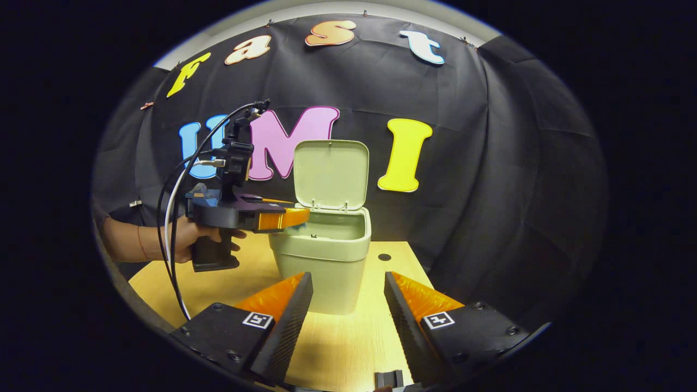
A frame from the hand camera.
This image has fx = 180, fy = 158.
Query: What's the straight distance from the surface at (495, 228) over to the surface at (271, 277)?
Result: 84 cm
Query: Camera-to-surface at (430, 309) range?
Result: 8 cm
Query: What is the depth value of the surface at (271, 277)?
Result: 49 cm
